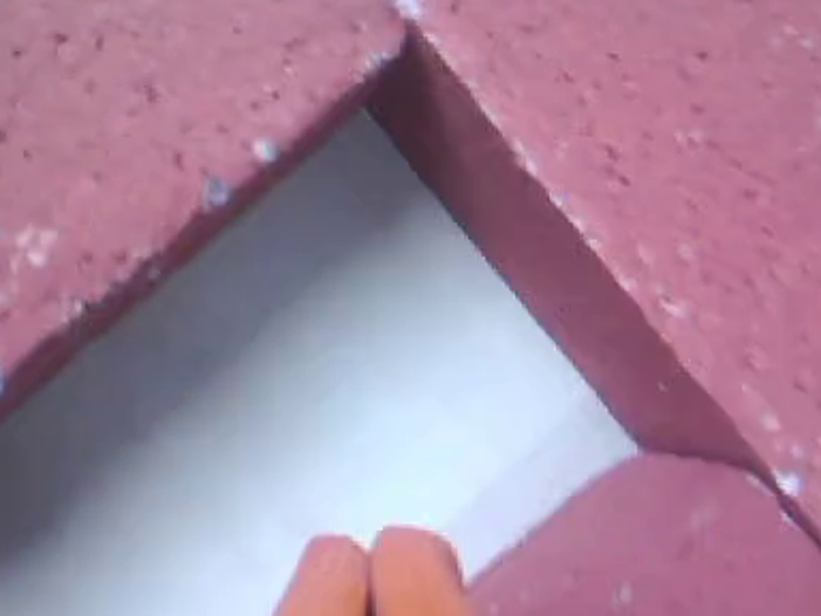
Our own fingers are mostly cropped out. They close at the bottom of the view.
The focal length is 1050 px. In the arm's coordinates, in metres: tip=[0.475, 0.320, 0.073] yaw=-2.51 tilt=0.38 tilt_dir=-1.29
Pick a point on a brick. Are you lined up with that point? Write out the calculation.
Brick: at (1, 86)
Spot straight below the gripper: (308, 493)
Offset right in the picture ≈ -0.050 m
Offset up in the picture ≈ 0.066 m
Picture right, in the arm's axes = (cos(yaw), sin(yaw)) = (cos(-2.51), sin(-2.51)) = (-0.807, -0.590)
Picture up, in the arm's axes = (-sin(yaw), cos(yaw)) = (0.590, -0.807)
Move = offset right · picture right + offset up · picture up = -0.050 · (-0.807, -0.590) + 0.066 · (0.590, -0.807) = (0.079, -0.024) m
Goal = tip + move = (0.475, 0.320) + (0.079, -0.024) = (0.554, 0.296) m
Distance to move = √(0.079² + (-0.024)²) = 0.083 m
Lined up (within 0.02 m)? 0.083 ≥ 0.02, so no
